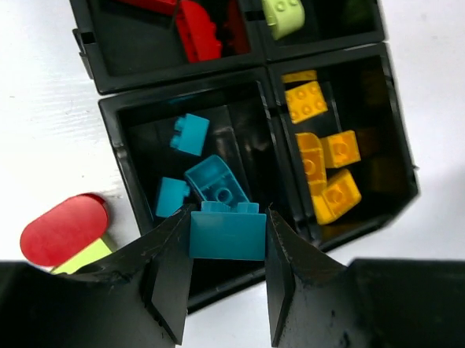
Q: Considering only the image, should the pale lime green lego seen at <284, 12> be slid left or right to align with the gripper?
A: left
Q: Would the red lego seen at <197, 28> be close enough for the gripper fingertips to reach if they can move at most 9.7 centimeters in a straight line? Answer yes or no.
A: no
Q: In the direction the gripper is pointing, would moving 30 centimeters take the fingertips beyond the pale lime green lego seen at <284, 12>? Answer yes or no.
A: yes
